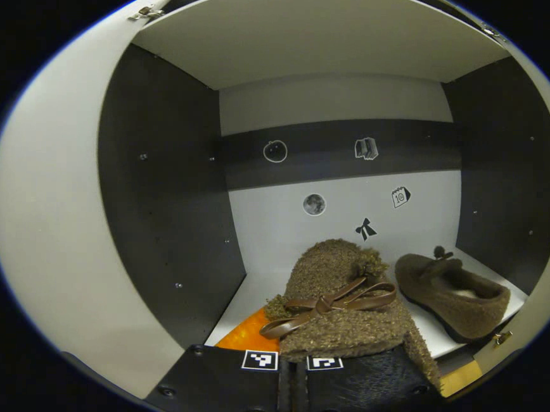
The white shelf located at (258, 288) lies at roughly 34.2 cm from the camera.
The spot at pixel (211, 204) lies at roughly 30.5 cm from the camera.
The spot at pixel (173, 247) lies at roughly 20.7 cm from the camera.
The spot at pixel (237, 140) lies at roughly 32.2 cm from the camera.
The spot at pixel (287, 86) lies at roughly 29.1 cm from the camera.
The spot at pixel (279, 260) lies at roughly 36.5 cm from the camera.
